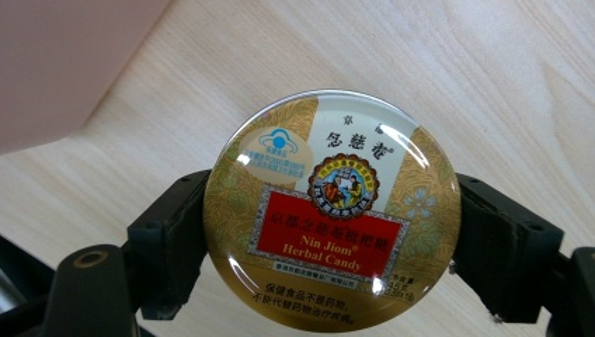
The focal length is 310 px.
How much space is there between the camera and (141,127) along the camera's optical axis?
0.154m

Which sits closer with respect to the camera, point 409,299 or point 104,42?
point 409,299

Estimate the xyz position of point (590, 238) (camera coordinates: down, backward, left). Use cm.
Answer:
(3.9, -16.9, -16.3)

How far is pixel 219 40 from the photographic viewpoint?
143mm

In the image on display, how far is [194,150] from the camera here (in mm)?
157

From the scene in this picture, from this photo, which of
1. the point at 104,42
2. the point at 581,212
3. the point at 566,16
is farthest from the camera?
the point at 581,212

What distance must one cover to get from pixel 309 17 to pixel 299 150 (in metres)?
0.100

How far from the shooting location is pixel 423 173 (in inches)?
2.68

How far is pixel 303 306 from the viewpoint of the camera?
76mm

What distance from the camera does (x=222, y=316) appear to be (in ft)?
0.596

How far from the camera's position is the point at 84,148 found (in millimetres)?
156

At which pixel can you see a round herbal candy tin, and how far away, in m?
[331, 211], 0.070 m

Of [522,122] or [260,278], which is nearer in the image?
[260,278]

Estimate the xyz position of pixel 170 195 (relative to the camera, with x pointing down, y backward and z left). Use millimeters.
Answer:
(7, -75, 31)

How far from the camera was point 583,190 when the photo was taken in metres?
0.162

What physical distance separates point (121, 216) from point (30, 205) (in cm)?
4.9

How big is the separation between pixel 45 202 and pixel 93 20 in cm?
11.5
